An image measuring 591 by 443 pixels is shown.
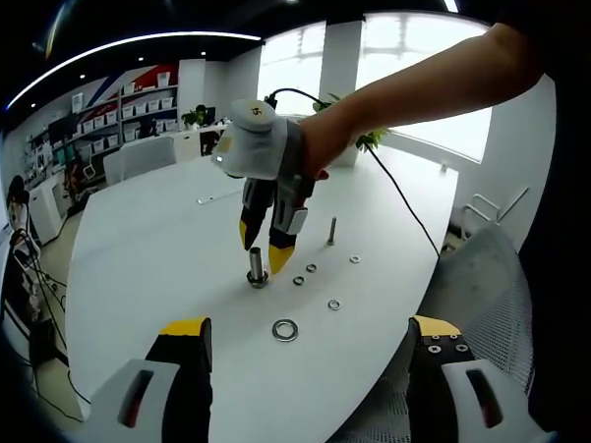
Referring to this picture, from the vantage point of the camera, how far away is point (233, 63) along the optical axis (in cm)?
409.7

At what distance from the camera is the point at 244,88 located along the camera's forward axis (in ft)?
13.490

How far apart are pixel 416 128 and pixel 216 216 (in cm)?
262.4

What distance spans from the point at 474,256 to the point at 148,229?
72.5 centimetres

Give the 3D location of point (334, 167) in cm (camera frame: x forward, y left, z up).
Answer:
(96.4, -18.7, 26.1)

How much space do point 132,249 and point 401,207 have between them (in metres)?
0.765

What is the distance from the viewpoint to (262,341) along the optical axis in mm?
231

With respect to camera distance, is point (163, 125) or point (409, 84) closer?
point (409, 84)

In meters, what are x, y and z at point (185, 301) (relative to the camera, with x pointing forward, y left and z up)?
(0.272, 0.171, -0.120)

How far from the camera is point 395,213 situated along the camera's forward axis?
57.0cm

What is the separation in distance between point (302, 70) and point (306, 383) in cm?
399.6

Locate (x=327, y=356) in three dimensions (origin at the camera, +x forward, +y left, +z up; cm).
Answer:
(21.6, -3.9, -16.6)

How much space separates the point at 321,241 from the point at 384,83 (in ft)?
1.059

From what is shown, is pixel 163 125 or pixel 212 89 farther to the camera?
pixel 212 89

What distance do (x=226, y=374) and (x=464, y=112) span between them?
1.389ft

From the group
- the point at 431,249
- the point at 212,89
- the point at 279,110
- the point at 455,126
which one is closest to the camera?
the point at 431,249

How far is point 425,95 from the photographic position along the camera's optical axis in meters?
0.161

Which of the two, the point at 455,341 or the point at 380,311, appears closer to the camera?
the point at 455,341

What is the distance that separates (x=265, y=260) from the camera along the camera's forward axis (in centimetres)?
36.9

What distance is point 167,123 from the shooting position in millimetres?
3830

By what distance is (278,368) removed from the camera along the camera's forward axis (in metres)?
0.199

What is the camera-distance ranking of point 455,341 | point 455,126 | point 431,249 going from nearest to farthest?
point 455,341, point 431,249, point 455,126

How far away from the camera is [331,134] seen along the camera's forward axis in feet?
0.665
